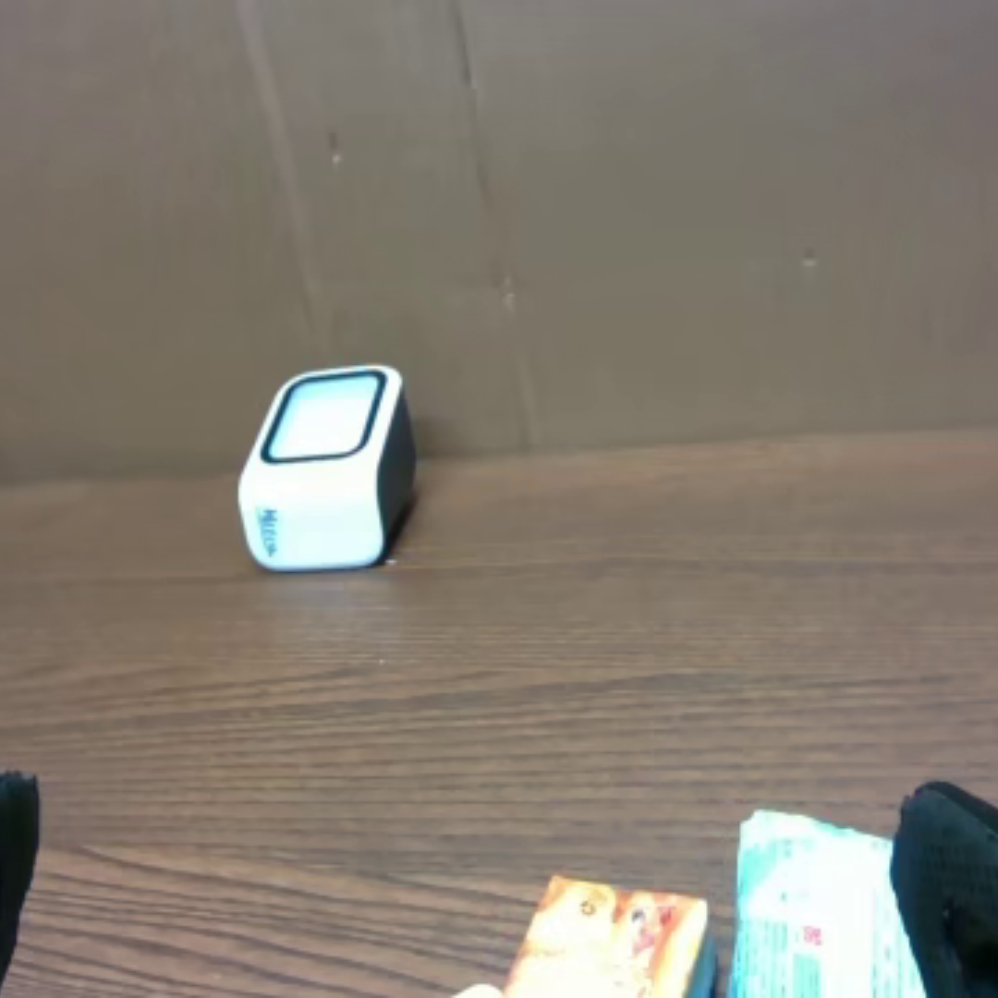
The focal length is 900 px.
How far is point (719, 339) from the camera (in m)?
0.59
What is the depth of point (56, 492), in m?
0.77
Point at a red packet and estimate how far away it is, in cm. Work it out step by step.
Position in the image: (616, 943)
Endpoints: (525, 937), (708, 937)
Size in pixels = 708 - 525 = 183 px
Physical size ≈ 5.3 cm
Depth = focal length × physical size / size in pixels = 900 × 5.3 / 183 = 26.1 cm
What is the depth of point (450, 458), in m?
0.68
